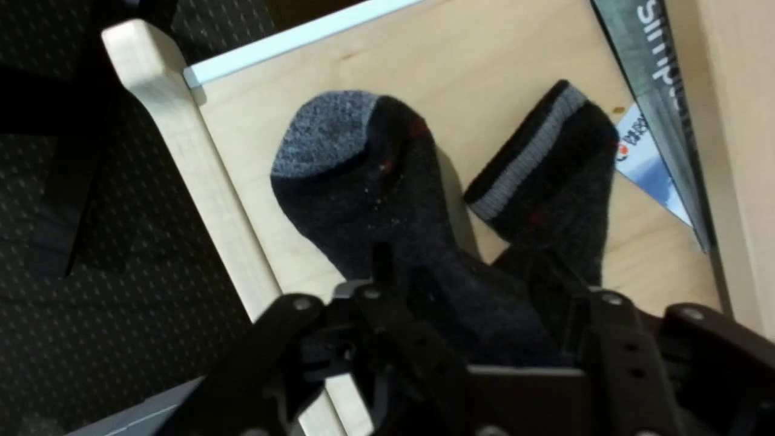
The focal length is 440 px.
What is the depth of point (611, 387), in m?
0.083
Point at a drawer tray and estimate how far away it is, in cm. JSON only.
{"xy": [471, 67], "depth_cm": 21.3}
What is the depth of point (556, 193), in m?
0.209
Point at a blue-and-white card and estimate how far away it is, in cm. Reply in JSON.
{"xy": [645, 173], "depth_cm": 23.2}
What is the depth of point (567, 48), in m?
0.216
